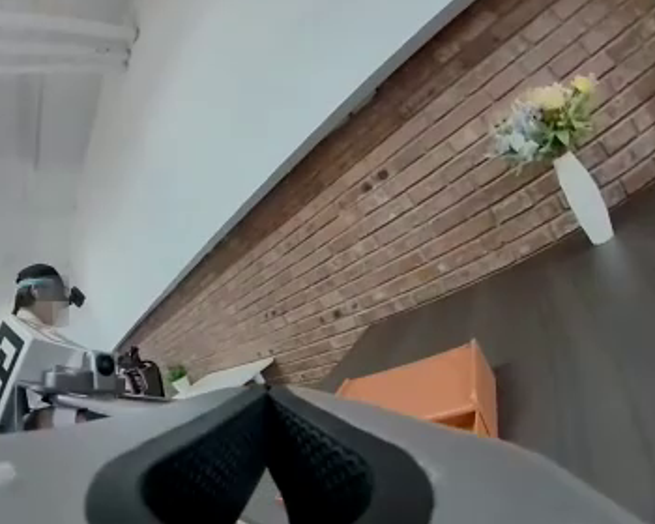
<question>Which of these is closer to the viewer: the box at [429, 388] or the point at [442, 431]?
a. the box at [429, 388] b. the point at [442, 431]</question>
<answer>b.</answer>
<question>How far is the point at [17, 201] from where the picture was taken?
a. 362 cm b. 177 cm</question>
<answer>b.</answer>
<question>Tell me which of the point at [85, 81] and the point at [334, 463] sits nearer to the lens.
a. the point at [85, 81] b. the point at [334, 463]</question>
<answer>b.</answer>
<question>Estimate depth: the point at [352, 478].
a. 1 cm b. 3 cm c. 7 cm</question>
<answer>c.</answer>
